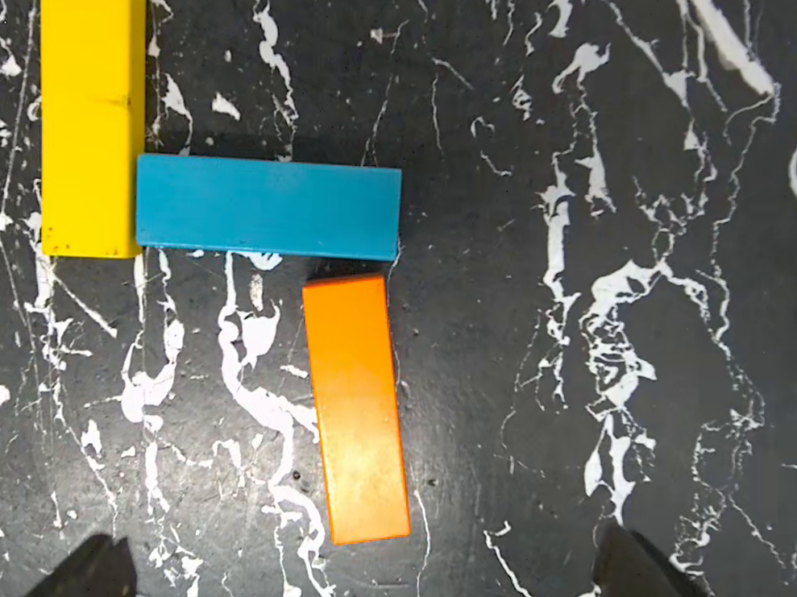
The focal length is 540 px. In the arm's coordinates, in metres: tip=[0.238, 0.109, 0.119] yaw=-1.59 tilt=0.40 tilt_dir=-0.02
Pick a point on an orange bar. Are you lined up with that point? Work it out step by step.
Orange bar: pixel (359, 411)
Going straight down, the gripper lands at: (370, 385)
Offset right in the picture: about -0.004 m
Offset up in the picture: about -0.009 m
Picture right, in the arm's axes = (cos(yaw), sin(yaw)) = (cos(-1.59), sin(-1.59)) = (-0.019, -1.000)
Picture up, in the arm's axes = (-sin(yaw), cos(yaw)) = (1.000, -0.019)
Move = offset right * picture right + offset up * picture up = -0.004 * (-0.019, -1.000) + (-0.009) * (1.000, -0.019) = (-0.009, 0.004) m
New position = tip + move = (0.238, 0.109) + (-0.009, 0.004) = (0.229, 0.113) m
Distance to move = sqrt((-0.009)^2 + 0.004^2) = 0.010 m
Lined up (within 0.02 m)? 0.010 < 0.02, so yes
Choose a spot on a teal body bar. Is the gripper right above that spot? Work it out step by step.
Teal body bar: pixel (270, 209)
Going straight down, the gripper lands at: (370, 385)
Offset right in the picture: about -0.034 m
Offset up in the picture: about 0.057 m
Picture right, in the arm's axes = (cos(yaw), sin(yaw)) = (cos(-1.59), sin(-1.59)) = (-0.019, -1.000)
Picture up, in the arm's axes = (-sin(yaw), cos(yaw)) = (1.000, -0.019)
Move = offset right * picture right + offset up * picture up = -0.034 * (-0.019, -1.000) + 0.057 * (1.000, -0.019) = (0.058, 0.033) m
New position = tip + move = (0.238, 0.109) + (0.058, 0.033) = (0.296, 0.142) m
Distance to move = sqrt(0.058^2 + 0.033^2) = 0.067 m
Lined up (within 0.02 m)? 0.067 >= 0.02, so no
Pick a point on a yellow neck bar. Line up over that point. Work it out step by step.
Yellow neck bar: pixel (93, 109)
Going straight down, the gripper lands at: (370, 385)
Offset right in the picture: about -0.094 m
Offset up in the picture: about 0.089 m
Picture right, in the arm's axes = (cos(yaw), sin(yaw)) = (cos(-1.59), sin(-1.59)) = (-0.019, -1.000)
Picture up, in the arm's axes = (-sin(yaw), cos(yaw)) = (1.000, -0.019)
Move = offset right * picture right + offset up * picture up = -0.094 * (-0.019, -1.000) + 0.089 * (1.000, -0.019) = (0.091, 0.092) m
New position = tip + move = (0.238, 0.109) + (0.091, 0.092) = (0.329, 0.201) m
Distance to move = sqrt(0.091^2 + 0.092^2) = 0.129 m
Lined up before the move (within 0.02 m)? 0.129 >= 0.02, so no
